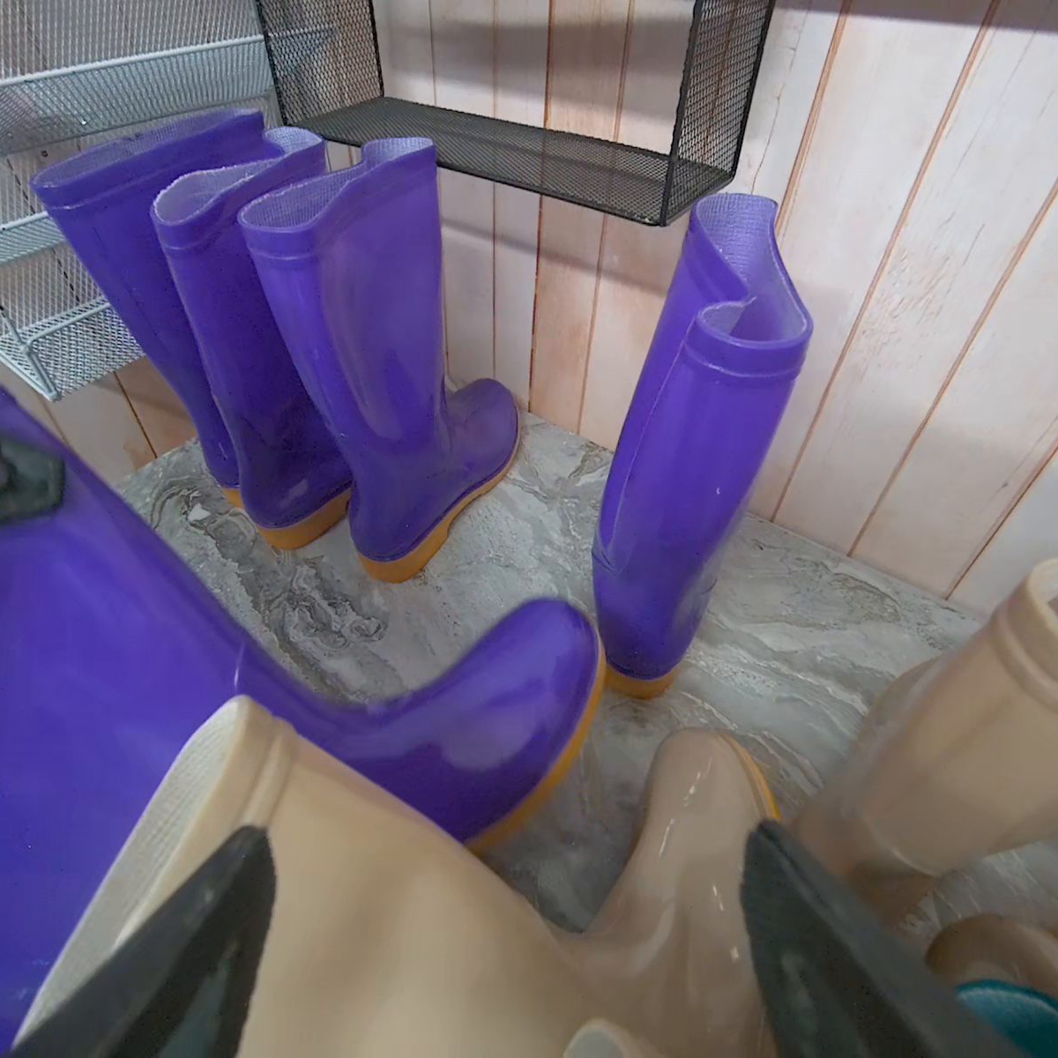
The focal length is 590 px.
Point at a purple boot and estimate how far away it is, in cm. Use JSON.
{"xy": [343, 236], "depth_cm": 32.1}
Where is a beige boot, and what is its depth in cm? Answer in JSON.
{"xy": [1013, 736], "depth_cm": 15.1}
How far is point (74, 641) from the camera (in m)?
0.180
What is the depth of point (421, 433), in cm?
43.7
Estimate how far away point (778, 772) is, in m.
0.385
